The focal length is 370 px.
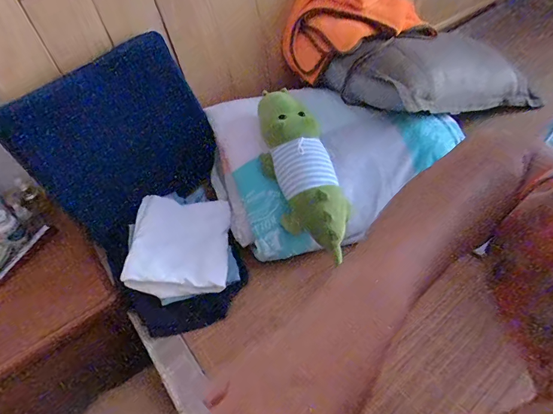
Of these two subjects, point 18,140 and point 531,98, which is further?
point 531,98

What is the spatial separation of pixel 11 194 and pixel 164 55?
0.506 metres

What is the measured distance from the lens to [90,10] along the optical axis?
756mm

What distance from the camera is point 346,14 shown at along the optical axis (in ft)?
2.892

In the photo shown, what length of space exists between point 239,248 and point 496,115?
83.2cm

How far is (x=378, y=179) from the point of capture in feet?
2.832

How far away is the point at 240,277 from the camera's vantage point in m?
0.764

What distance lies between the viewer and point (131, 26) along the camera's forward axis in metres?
0.794

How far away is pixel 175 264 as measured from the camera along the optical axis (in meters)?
0.774

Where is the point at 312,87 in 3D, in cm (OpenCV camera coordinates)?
(9.4, -31.6, 97.8)

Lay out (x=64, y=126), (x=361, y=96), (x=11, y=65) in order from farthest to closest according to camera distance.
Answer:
1. (x=361, y=96)
2. (x=64, y=126)
3. (x=11, y=65)

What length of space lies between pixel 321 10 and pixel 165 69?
406mm

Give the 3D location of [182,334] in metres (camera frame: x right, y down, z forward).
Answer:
(-0.186, 0.251, 0.729)

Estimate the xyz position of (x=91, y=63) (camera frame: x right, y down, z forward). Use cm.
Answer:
(-39.6, -30.7, 79.1)

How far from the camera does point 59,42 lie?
747 mm

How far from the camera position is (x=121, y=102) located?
842 millimetres

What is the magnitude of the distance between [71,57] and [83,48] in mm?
30

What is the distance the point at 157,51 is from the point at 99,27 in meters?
0.121

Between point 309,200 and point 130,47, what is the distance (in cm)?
52.2

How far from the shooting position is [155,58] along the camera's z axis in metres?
0.836

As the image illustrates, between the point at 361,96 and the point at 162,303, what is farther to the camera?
the point at 361,96

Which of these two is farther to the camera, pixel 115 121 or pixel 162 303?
pixel 115 121

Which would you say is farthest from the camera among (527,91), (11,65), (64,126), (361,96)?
(527,91)
